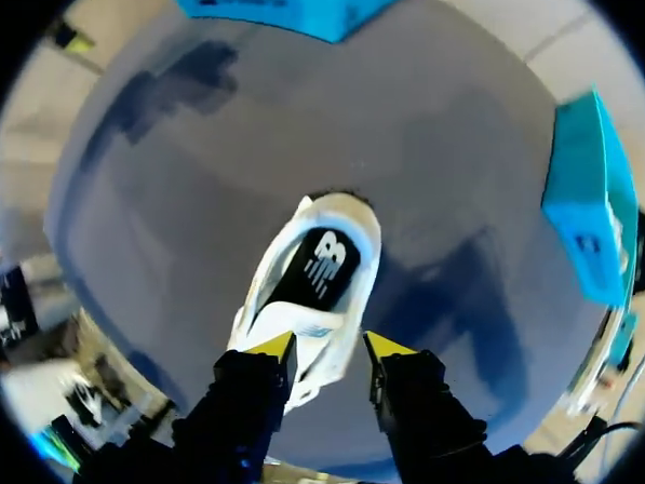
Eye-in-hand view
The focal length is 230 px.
Depth reading at the dark insole seen at (316, 267), in centimetres? A rough figure will do. Spell it out.
twenty-one centimetres
Give me the range from the camera to point (218, 178). Measure in centimetres. A rough figure will do. Spell it out.
twenty-five centimetres
Less than 16 centimetres between the lens and point (182, 254)? True or false?
false
i need the depth for point (162, 272)
Measure in centimetres. A rough figure will do. Spell it out.
twenty-six centimetres
